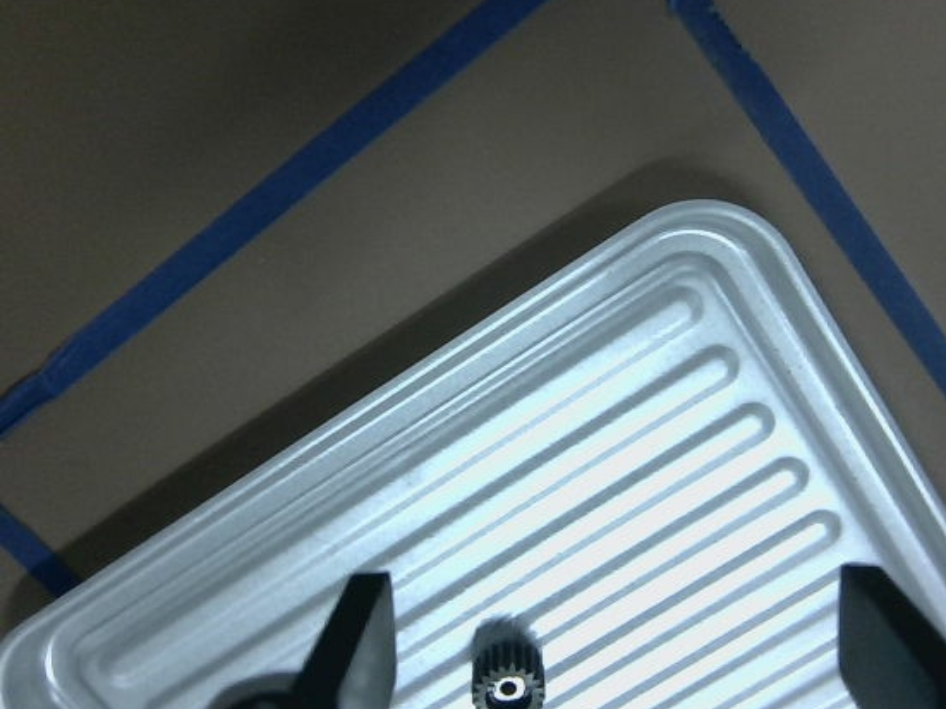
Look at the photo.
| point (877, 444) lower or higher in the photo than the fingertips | higher |
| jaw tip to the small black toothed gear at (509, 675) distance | 9 centimetres |
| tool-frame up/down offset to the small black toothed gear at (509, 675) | down: 5 centimetres |
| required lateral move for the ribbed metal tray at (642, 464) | right |
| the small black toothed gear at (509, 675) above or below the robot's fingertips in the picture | below |
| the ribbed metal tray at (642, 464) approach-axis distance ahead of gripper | 7 centimetres |
